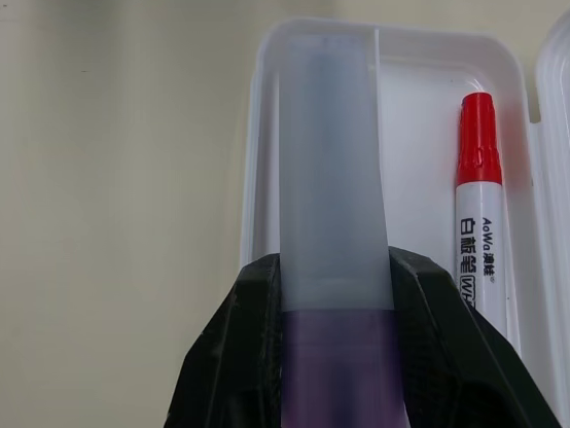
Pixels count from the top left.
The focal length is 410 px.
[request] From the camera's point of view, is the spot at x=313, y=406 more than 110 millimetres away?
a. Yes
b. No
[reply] b
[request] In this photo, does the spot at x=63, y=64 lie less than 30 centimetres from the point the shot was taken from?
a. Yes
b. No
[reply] a
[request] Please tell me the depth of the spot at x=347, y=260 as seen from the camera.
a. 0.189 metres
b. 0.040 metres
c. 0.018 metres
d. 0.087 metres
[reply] d
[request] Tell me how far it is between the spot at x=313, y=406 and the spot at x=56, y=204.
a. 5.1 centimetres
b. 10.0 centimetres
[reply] b
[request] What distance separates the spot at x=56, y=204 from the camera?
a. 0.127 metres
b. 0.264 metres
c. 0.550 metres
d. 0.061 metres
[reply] a
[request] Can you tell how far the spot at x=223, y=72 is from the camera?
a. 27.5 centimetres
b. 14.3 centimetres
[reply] b
